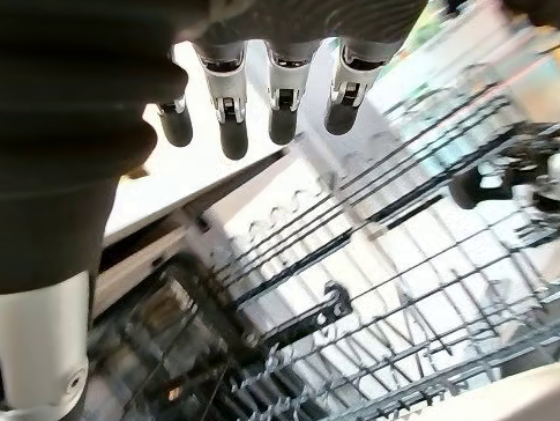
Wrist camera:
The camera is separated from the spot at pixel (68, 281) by 6.4 centimetres.
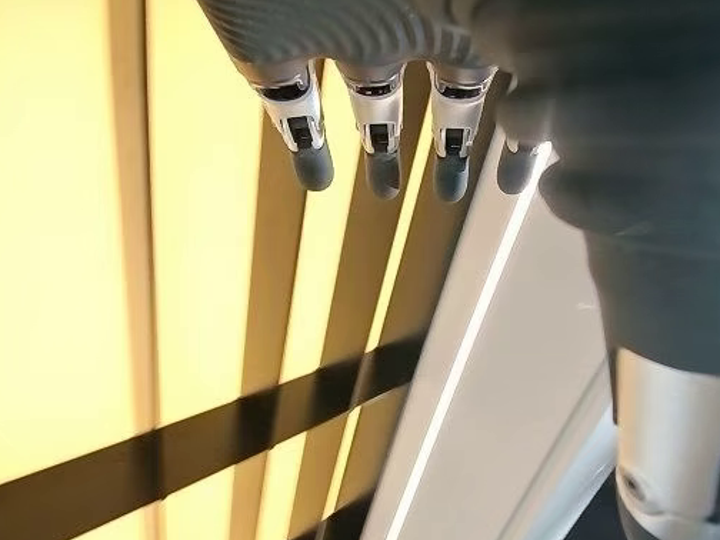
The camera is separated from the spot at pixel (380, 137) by 16.2 centimetres.
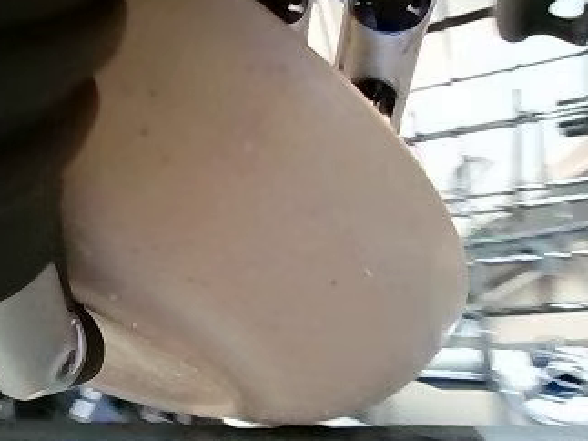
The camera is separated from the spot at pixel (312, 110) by 7.6 centimetres.
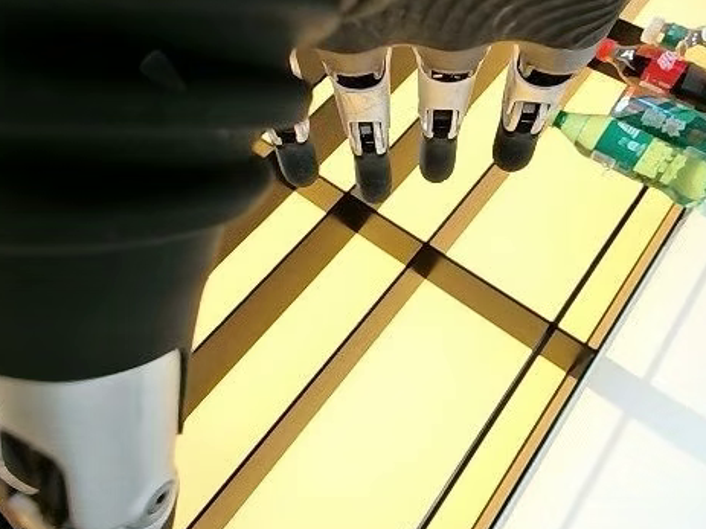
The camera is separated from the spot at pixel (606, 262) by 59.9 centimetres.
